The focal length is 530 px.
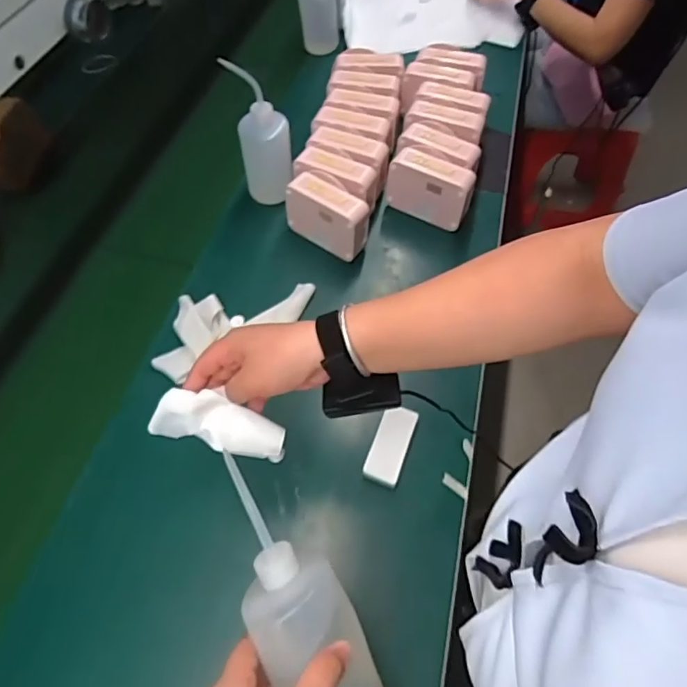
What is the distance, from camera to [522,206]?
5.143 ft

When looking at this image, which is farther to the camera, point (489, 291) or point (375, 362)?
point (375, 362)

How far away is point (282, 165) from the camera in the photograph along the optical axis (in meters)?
0.774

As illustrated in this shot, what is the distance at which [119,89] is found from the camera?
1108 millimetres

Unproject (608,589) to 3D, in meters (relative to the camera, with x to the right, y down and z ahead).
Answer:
(0.111, 0.100, 0.242)

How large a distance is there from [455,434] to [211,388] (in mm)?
314

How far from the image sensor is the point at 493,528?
1.290ft

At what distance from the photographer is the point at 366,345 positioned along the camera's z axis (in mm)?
435

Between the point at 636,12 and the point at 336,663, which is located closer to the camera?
the point at 336,663

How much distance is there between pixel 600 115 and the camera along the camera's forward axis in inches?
44.62

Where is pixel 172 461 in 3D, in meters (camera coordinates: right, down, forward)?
(-0.216, 0.142, 0.696)

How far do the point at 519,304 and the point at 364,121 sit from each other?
0.526 metres

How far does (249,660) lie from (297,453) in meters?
0.330

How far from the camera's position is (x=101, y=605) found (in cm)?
63.6

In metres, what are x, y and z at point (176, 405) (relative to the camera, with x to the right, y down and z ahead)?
(-0.148, 0.052, 0.484)

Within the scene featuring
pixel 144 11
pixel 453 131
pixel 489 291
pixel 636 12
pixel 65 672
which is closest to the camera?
pixel 489 291

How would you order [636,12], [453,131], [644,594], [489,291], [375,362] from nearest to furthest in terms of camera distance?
[644,594] → [489,291] → [375,362] → [453,131] → [636,12]

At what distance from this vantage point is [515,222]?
1.596 meters

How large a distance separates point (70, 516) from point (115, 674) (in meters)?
0.170

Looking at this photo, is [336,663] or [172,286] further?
[172,286]

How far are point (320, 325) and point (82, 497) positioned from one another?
412 millimetres

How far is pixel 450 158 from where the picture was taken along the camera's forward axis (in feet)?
2.502

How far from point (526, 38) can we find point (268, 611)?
1088 millimetres
